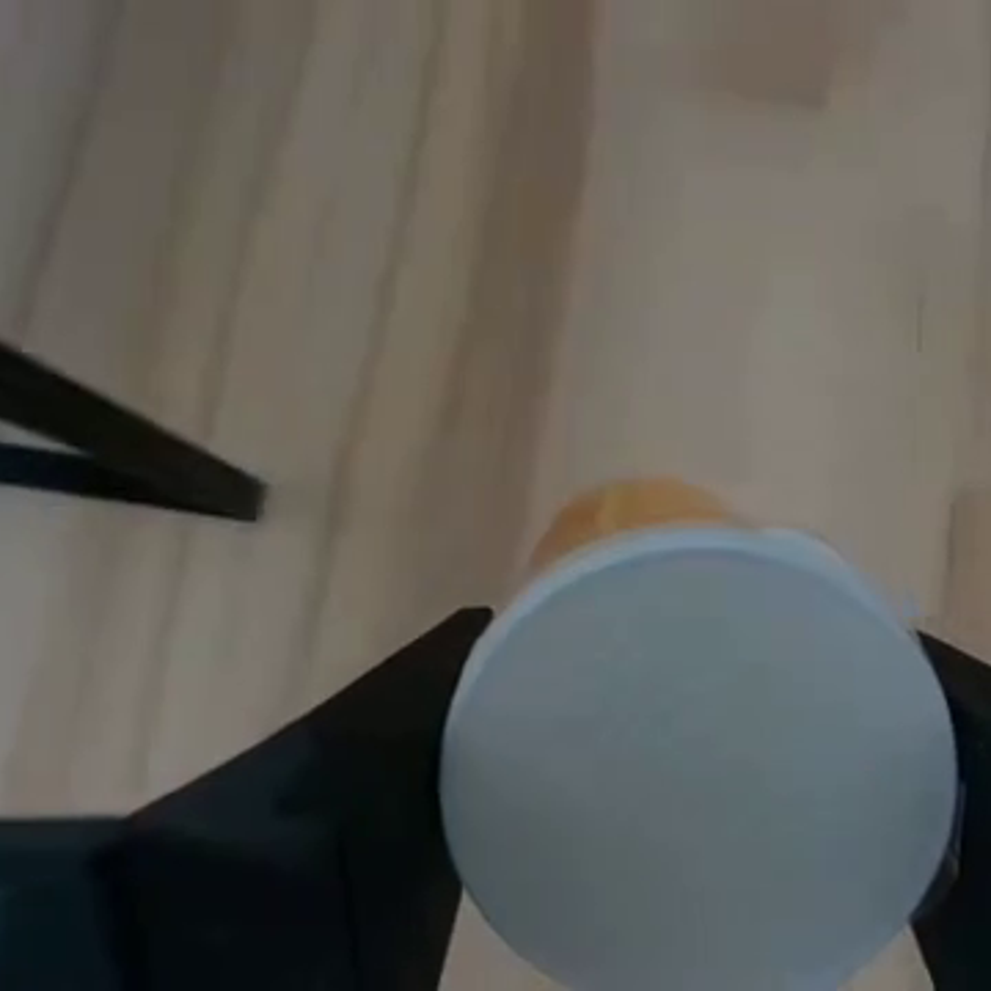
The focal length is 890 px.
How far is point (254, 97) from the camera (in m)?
0.252
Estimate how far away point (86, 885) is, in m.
0.033
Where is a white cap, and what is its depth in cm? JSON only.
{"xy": [700, 741], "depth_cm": 7.4}
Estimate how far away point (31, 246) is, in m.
0.243
